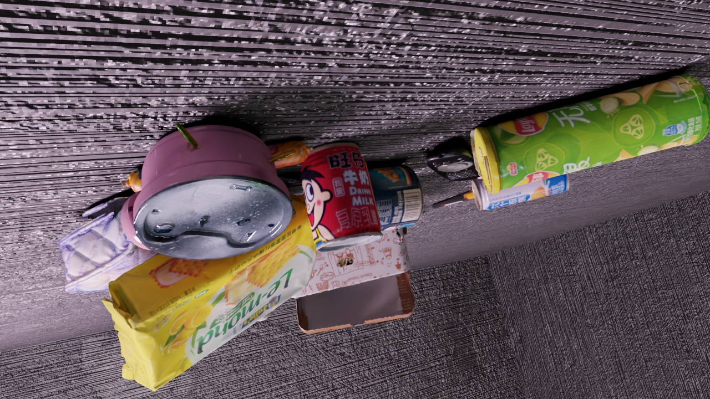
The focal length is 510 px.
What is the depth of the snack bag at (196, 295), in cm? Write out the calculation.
Endpoints: (120, 345), (311, 230)
Actual size ≈ 23.8 cm
Size in the image = √((311 − 120)² + (345 − 230)²) = 223 px
Depth = focal length × actual size / size in the image = 510 × 23.8 / 223 = 54.4 cm
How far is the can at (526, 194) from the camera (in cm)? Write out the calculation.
Endpoints: (473, 193), (568, 189)
Actual size ≈ 14.5 cm
Size in the image = √((568 − 473)² + (193 − 189)²) = 95 px
Depth = focal length × actual size / size in the image = 510 × 14.5 / 95 = 77.8 cm
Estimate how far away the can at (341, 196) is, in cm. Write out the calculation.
Endpoints: (326, 144), (351, 247)
Actual size ≈ 10.3 cm
Size in the image = √((351 − 326)² + (247 − 144)²) = 106 px
Depth = focal length × actual size / size in the image = 510 × 10.3 / 106 = 49.6 cm
